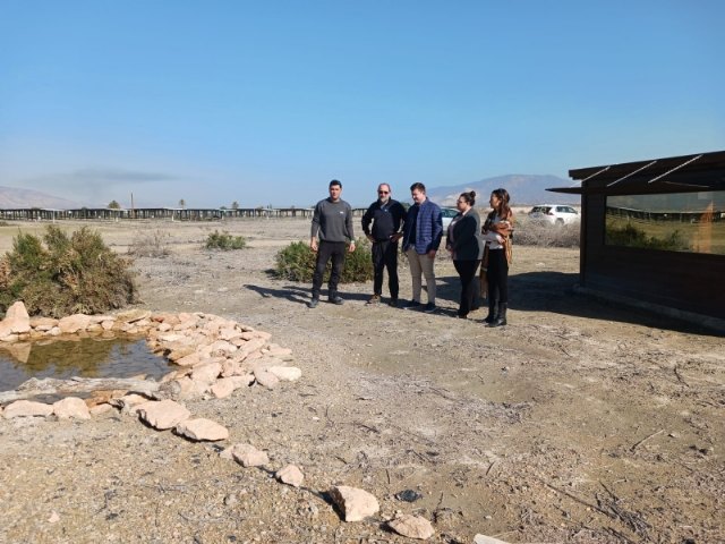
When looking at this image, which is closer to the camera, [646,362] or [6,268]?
[646,362]

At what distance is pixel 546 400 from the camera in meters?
5.15

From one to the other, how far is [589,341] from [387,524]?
196 inches

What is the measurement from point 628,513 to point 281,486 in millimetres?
1902

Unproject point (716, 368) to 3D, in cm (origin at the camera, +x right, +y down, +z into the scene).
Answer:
(349, 96, 605)

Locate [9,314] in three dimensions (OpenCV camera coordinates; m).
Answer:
(-4.83, 0.58, 8.39)

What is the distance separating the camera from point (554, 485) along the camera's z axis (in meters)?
3.62

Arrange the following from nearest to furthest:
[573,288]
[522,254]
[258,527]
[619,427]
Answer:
[258,527] → [619,427] → [573,288] → [522,254]

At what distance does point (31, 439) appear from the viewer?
406 cm

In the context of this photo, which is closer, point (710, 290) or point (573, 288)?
point (710, 290)

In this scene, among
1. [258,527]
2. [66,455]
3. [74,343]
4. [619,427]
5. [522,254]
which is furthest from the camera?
[522,254]

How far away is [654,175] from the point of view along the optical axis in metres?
9.09

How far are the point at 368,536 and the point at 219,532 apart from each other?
0.74m

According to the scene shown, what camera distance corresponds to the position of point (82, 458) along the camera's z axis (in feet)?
12.5

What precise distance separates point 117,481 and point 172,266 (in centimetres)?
1247

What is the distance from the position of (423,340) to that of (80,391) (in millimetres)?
3775

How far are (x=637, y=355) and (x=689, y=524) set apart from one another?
12.3 ft

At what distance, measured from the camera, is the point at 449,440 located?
430 cm

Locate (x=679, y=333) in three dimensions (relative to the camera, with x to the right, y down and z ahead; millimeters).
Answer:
(4001, 780, 7750)

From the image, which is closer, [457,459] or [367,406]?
[457,459]

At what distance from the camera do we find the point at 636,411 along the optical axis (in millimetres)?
4879

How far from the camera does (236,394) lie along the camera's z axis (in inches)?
207

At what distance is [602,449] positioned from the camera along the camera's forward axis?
416 centimetres
